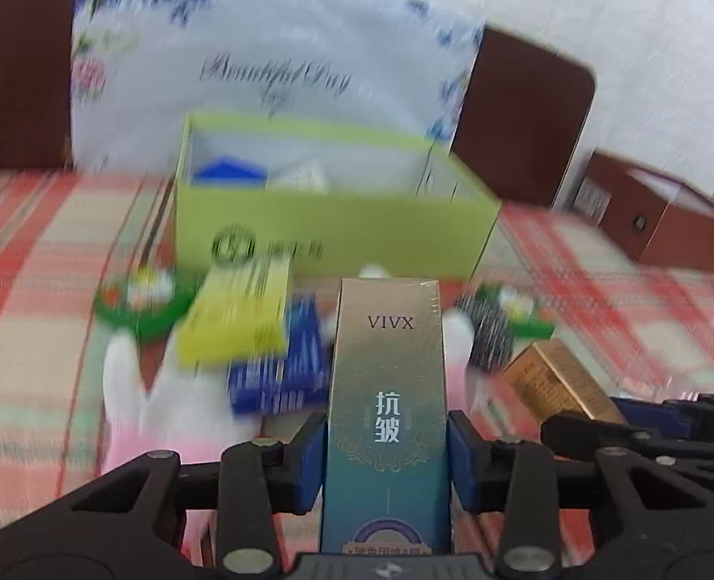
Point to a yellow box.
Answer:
(237, 321)

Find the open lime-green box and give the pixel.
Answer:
(330, 218)

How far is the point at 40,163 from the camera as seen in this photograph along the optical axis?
1.545 feet

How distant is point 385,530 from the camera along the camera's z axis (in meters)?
0.110

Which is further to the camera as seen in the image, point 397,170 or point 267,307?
point 397,170

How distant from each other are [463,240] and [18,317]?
1.230 ft

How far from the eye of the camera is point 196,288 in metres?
0.335

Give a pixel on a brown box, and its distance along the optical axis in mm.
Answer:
(659,218), 550 mm

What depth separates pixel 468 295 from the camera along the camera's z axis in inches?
17.33

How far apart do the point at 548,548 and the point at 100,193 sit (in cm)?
51.7

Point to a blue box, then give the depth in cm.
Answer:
[280,378], 24.4 cm

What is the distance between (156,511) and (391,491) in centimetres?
6.4

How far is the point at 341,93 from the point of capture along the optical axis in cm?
52.6

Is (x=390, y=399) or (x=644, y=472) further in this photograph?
(x=390, y=399)

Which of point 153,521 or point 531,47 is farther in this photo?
point 531,47

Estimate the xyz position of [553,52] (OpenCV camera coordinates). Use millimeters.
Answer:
(259, -324, 549)

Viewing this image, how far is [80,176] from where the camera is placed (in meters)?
0.476

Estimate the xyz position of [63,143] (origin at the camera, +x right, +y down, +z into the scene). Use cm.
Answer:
(-34.7, -17.4, 46.7)

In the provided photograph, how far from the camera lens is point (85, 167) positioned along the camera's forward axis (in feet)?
1.616

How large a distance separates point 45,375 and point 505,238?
1.630 ft

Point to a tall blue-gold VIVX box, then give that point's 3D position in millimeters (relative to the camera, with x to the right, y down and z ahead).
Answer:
(388, 385), at (9, 28, 138)

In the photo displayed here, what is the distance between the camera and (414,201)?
1.234ft
